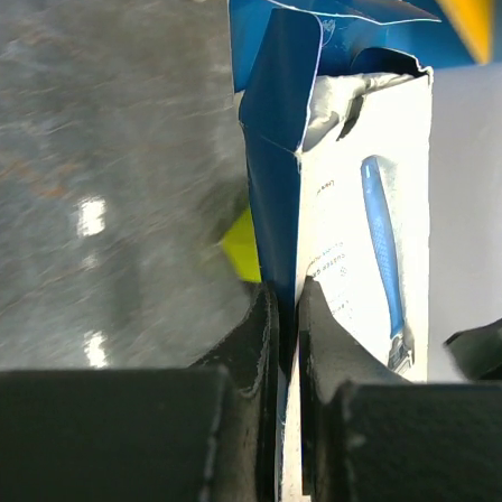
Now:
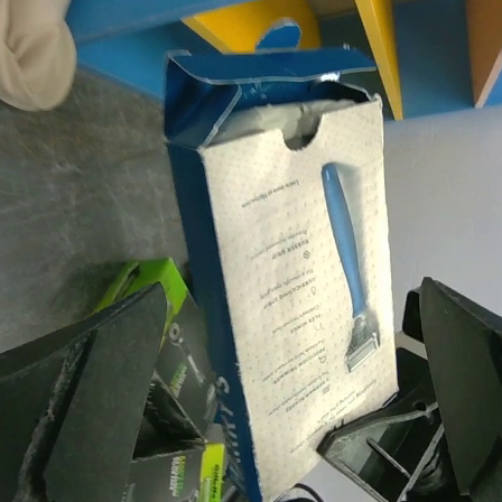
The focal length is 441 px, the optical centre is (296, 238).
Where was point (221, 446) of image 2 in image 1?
hidden
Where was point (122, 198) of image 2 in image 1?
hidden
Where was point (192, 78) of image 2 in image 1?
moved
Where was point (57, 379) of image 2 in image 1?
on the gripper
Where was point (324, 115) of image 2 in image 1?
moved
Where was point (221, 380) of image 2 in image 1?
moved
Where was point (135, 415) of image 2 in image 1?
on the gripper
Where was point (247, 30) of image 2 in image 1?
out of view
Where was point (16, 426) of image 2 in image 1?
on the gripper
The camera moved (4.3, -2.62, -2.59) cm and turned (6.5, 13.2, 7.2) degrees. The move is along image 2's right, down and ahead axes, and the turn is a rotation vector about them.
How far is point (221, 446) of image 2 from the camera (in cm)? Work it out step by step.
In image 1: hidden, so can't triangulate
Depth by eye ≈ 50.3 cm
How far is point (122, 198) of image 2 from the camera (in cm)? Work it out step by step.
In image 1: hidden, so can't triangulate
Depth by eye ≈ 45.6 cm
